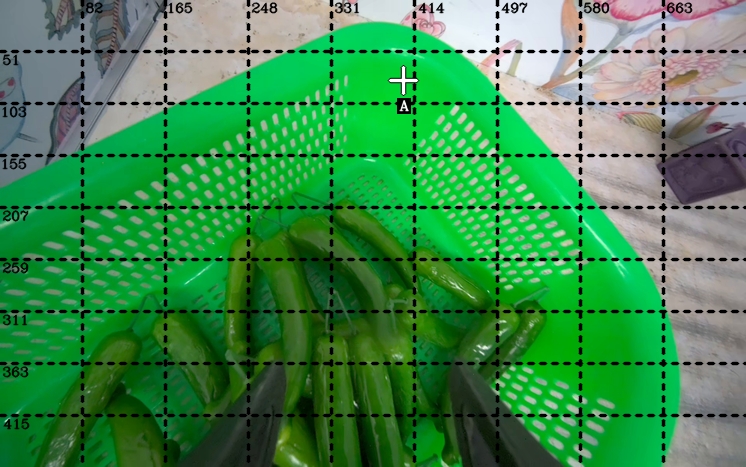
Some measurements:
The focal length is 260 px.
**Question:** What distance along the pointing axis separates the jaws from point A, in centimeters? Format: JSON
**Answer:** {"value_cm": 12.9}

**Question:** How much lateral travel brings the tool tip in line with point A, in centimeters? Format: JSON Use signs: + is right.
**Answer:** {"right_cm": 2.2}

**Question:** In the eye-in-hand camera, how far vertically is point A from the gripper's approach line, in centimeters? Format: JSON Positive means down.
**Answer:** {"down_cm": -9.1}

